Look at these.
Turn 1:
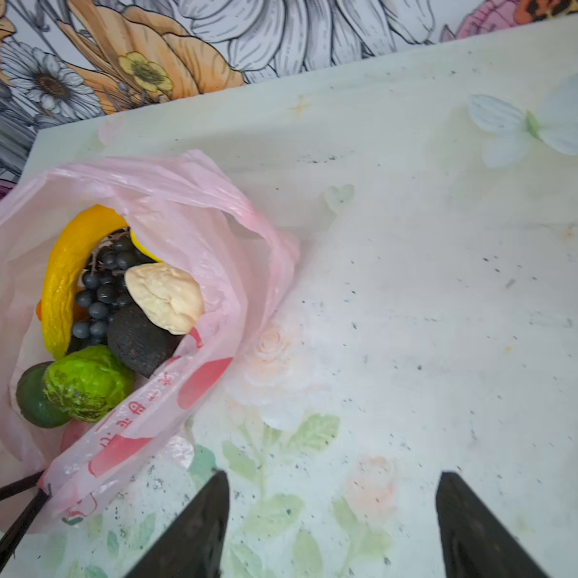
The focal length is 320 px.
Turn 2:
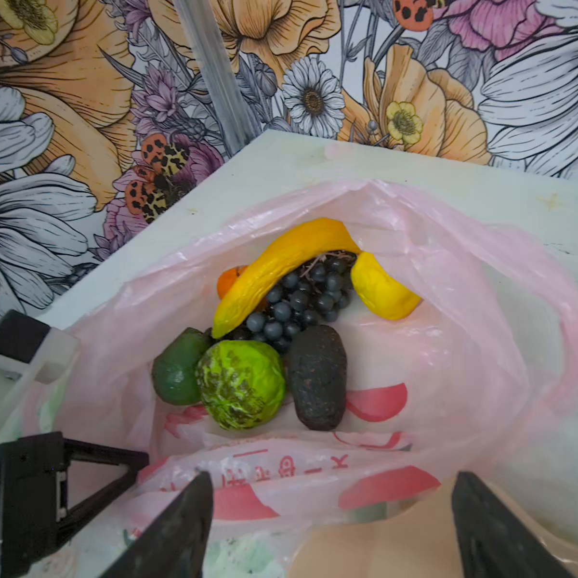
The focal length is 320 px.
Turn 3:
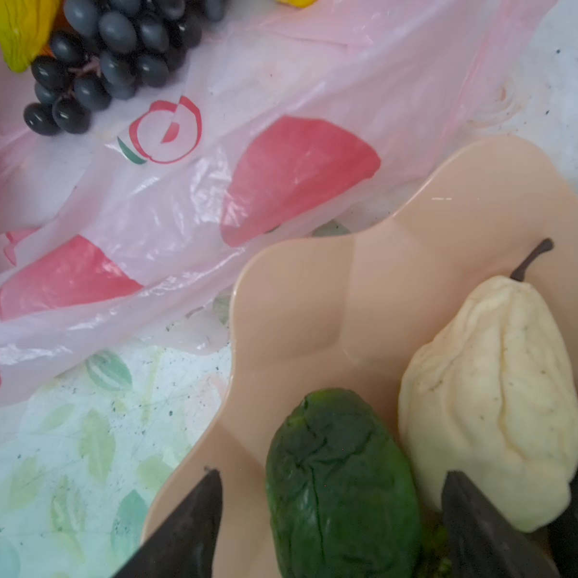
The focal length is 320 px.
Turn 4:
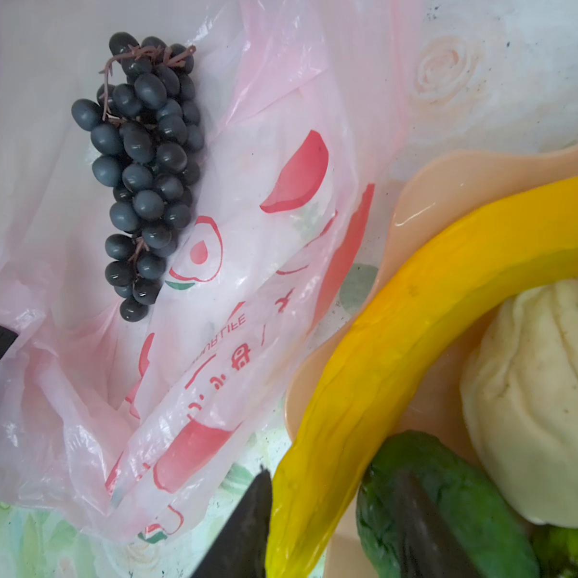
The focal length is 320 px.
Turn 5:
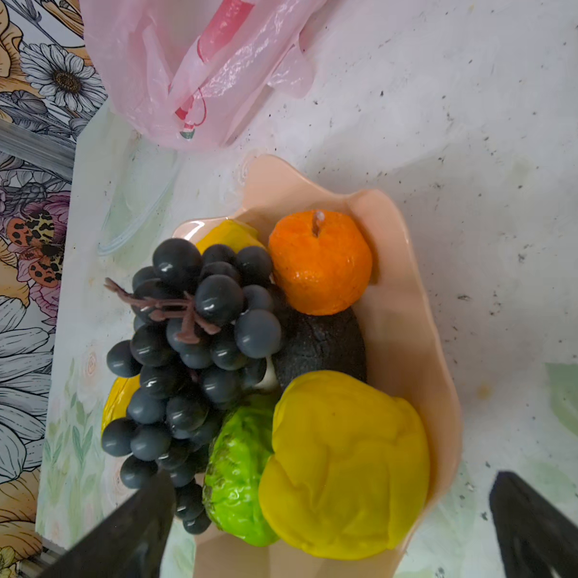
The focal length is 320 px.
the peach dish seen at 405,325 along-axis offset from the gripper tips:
7.7 centimetres
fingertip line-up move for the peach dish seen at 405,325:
right by 3.4 centimetres, up by 0.6 centimetres
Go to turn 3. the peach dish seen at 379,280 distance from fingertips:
7.5 centimetres
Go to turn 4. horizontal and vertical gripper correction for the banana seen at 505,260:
right by 5.4 centimetres, up by 5.3 centimetres
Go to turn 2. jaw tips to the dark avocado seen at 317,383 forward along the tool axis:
14.3 centimetres
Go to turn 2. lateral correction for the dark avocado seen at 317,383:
left by 1.5 centimetres
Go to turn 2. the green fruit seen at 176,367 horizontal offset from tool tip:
left by 14.2 centimetres
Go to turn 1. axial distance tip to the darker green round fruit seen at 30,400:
18.3 centimetres
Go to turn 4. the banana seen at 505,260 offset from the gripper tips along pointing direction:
3.7 centimetres
